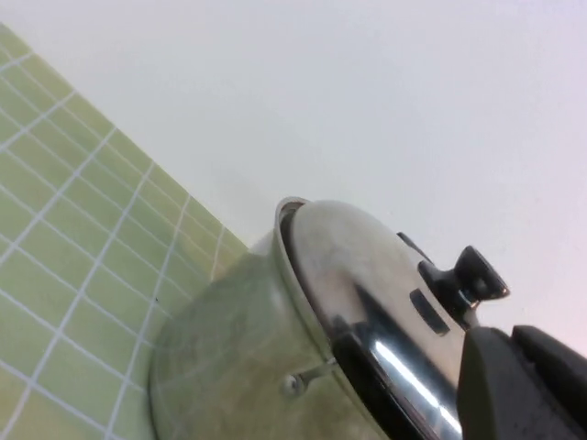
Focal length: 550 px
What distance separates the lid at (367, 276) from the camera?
Approximately 12.3 inches.
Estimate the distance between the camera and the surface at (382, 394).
I'd estimate 8.4 inches.
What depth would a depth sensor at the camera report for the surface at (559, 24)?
Around 20.1 inches.
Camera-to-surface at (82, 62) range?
About 21.5 inches.
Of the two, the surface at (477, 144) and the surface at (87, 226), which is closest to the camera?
The surface at (87, 226), by the look of it.
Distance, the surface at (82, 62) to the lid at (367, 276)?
approx 15.3 inches
